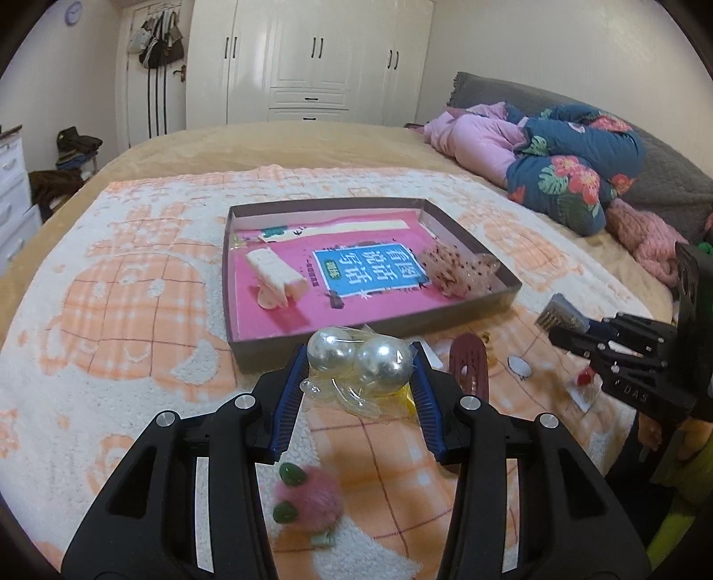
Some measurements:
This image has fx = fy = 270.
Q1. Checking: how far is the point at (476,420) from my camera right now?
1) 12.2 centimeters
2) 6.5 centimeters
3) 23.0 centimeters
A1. 2

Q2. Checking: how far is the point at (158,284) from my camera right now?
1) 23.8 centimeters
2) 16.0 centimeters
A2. 1

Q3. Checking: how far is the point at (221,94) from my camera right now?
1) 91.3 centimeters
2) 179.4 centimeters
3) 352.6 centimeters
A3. 2

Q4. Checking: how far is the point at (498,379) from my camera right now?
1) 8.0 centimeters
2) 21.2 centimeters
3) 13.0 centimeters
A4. 2

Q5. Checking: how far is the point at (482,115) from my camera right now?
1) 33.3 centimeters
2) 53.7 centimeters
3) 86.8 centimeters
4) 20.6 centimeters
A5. 3

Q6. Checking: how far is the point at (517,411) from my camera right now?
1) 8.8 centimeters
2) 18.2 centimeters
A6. 2

